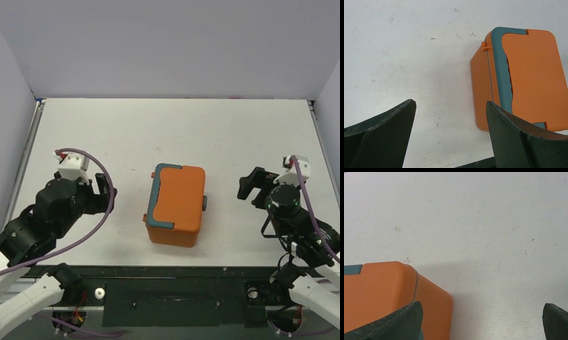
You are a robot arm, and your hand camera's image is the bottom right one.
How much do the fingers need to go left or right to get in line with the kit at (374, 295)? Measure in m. left 0.135 metres
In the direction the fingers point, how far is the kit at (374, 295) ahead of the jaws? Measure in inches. 3.0 inches
